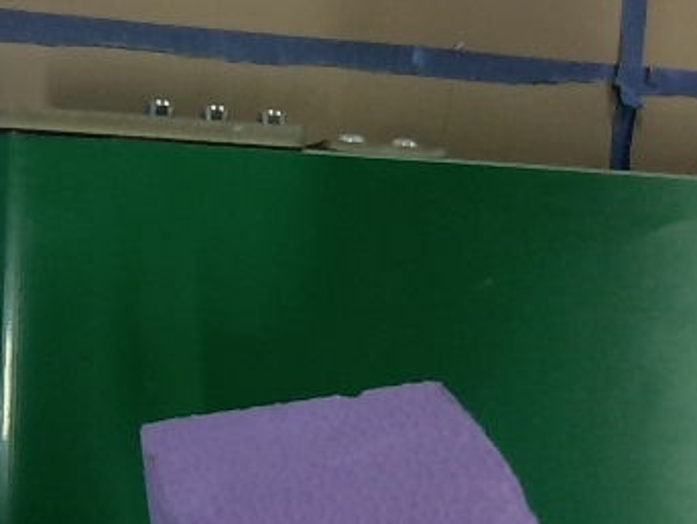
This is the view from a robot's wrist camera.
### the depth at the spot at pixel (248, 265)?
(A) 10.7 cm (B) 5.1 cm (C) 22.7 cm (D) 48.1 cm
(C)

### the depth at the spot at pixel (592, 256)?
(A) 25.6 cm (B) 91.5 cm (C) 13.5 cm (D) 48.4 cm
(A)

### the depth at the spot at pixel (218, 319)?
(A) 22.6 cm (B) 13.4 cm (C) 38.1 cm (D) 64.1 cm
(A)

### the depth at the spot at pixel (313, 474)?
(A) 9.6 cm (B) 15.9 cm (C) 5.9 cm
(B)

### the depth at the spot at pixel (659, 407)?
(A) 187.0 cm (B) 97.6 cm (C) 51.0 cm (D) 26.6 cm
(D)

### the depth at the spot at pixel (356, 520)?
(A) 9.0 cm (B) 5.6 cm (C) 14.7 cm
(C)

